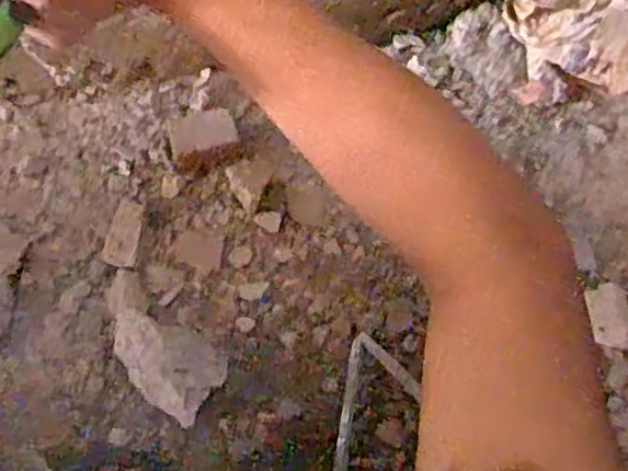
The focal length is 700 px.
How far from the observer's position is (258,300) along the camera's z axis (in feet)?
2.325

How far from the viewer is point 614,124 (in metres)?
0.690

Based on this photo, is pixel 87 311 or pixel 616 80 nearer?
pixel 616 80

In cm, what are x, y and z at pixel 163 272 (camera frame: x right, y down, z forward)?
(-15.2, 3.7, 71.3)

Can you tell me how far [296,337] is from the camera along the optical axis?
0.698 metres

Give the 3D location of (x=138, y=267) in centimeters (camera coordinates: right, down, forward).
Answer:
(-17.7, 3.3, 71.1)

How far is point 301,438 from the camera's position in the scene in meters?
0.674

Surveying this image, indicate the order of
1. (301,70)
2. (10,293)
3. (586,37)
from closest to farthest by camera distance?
(301,70)
(586,37)
(10,293)

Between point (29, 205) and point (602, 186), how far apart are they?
0.585 meters

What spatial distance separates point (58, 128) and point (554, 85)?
1.658 ft

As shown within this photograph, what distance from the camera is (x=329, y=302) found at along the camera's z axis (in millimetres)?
696

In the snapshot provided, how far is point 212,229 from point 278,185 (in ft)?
0.269

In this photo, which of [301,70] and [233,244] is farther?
[233,244]

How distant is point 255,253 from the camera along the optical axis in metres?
0.715

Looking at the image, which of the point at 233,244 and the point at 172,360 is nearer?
the point at 172,360

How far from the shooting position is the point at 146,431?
68.3 centimetres

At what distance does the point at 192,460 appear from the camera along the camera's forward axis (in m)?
0.676

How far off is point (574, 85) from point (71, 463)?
0.606 metres

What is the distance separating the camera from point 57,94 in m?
0.736

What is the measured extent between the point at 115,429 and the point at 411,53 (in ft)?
1.559

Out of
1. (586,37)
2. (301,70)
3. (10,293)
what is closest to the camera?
(301,70)

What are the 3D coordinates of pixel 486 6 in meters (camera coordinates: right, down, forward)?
(0.165, -0.221, 0.666)

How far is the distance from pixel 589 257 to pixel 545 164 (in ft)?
0.338
